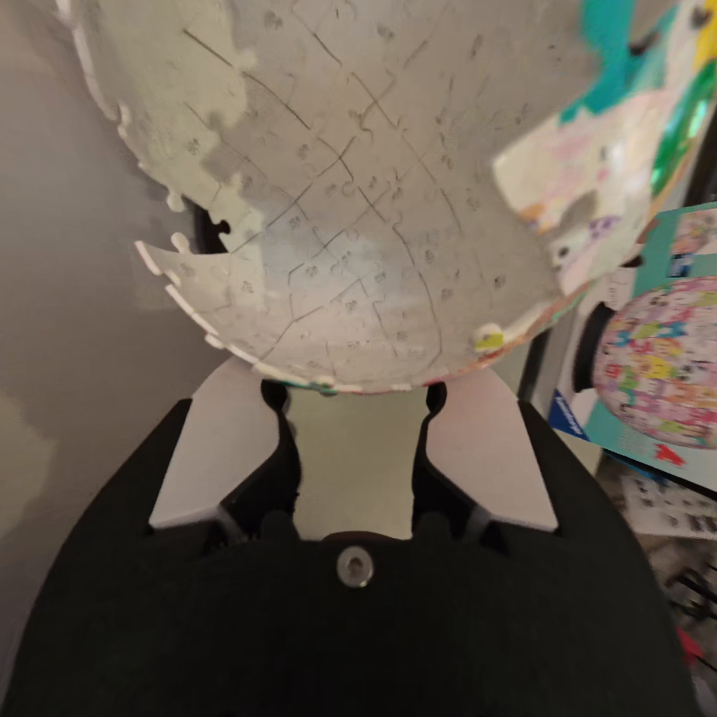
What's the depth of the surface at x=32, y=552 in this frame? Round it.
14 centimeters or so.
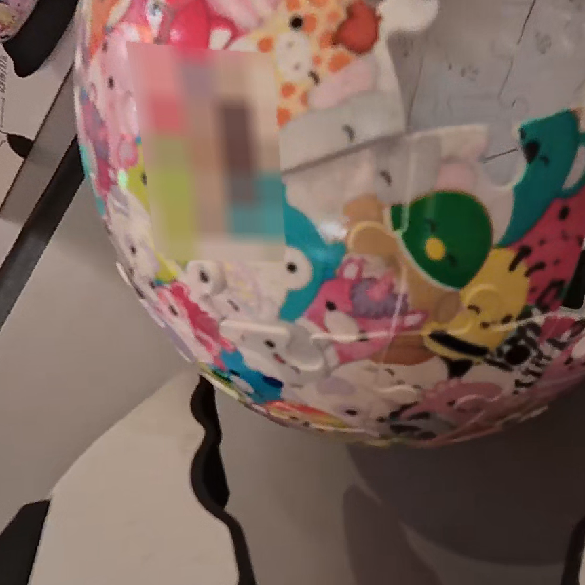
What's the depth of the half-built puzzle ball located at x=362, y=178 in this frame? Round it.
7 centimeters or so.
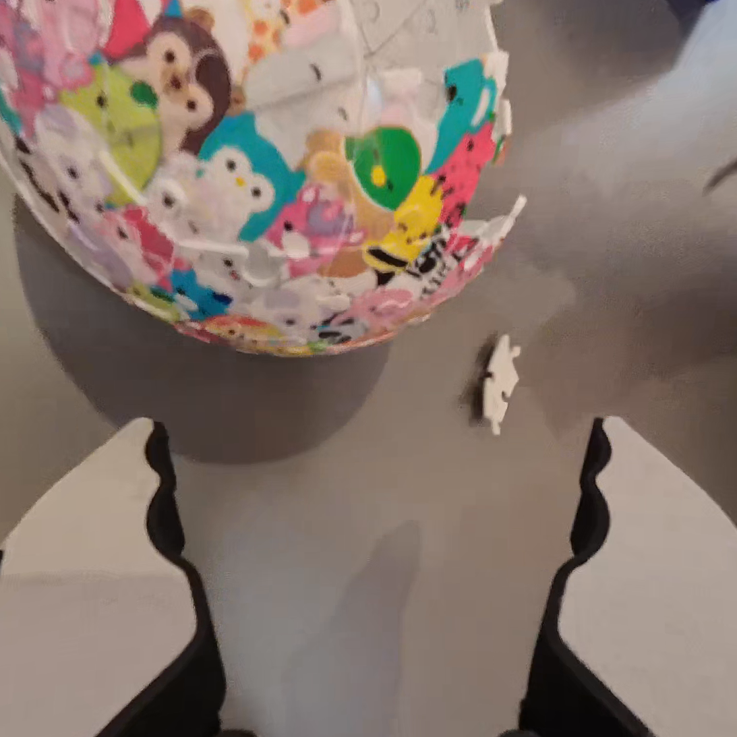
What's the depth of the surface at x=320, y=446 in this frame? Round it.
21 centimeters or so.
